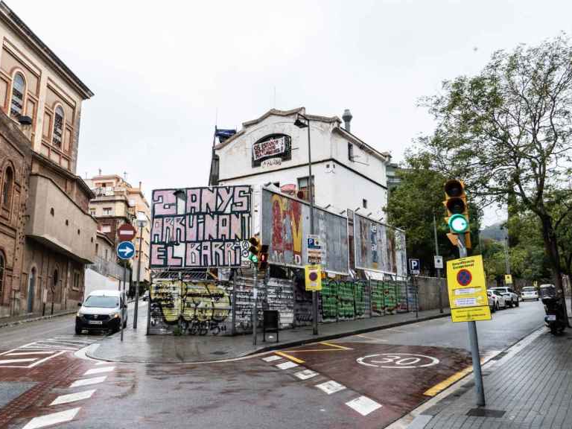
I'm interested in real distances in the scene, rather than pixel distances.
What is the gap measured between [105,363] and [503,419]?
8345 mm

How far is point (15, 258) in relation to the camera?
29884mm

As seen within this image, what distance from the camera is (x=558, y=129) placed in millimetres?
18992

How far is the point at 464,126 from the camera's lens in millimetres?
18838

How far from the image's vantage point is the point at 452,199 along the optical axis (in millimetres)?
7368

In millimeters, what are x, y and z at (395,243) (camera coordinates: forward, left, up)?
(33160, -7198, -1949)

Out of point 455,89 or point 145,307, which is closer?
point 455,89

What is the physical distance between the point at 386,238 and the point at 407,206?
11236 millimetres

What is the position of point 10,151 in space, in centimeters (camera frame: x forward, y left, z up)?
(2912, 1680, 383)

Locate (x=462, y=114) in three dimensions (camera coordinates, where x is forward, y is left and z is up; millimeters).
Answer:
(19122, -6684, 3798)

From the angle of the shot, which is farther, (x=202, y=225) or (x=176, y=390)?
(x=202, y=225)

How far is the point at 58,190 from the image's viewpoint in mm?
35250

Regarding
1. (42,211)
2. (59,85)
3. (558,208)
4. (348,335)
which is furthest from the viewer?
(59,85)

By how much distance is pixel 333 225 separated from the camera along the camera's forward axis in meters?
26.1

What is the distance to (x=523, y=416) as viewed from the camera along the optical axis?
6.33m

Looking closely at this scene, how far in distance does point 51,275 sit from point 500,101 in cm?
3266

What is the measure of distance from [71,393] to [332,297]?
58.6 feet

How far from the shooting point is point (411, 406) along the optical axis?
24.0 feet

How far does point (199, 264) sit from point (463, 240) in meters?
13.3

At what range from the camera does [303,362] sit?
11.6 meters

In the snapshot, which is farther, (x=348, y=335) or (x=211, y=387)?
(x=348, y=335)

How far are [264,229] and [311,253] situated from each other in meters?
2.74

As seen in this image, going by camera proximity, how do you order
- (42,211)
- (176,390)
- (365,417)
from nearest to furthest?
(365,417)
(176,390)
(42,211)
